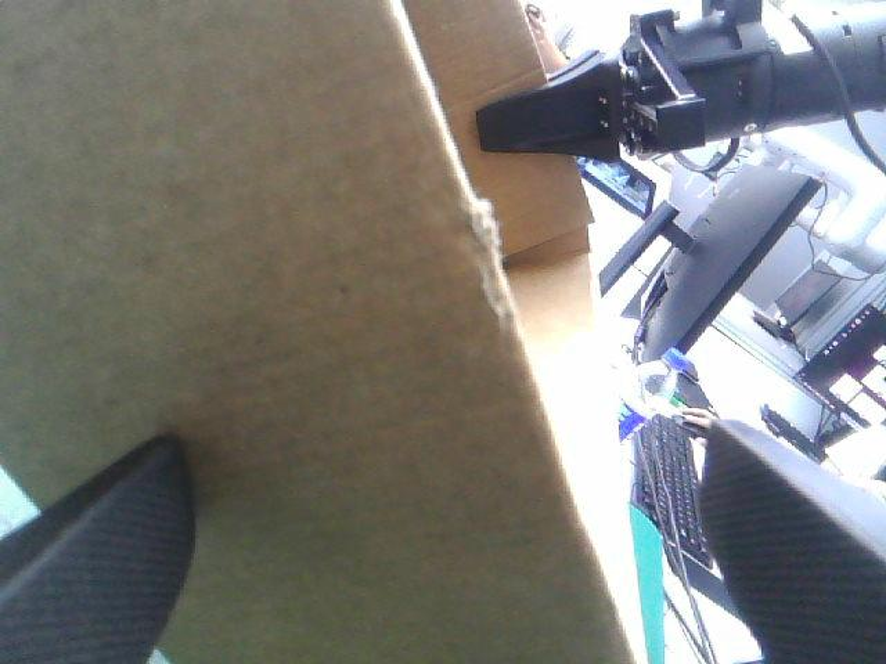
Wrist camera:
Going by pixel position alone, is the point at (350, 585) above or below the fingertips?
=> Below
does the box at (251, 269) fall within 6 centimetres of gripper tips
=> Yep
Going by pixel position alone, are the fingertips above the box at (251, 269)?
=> Nope
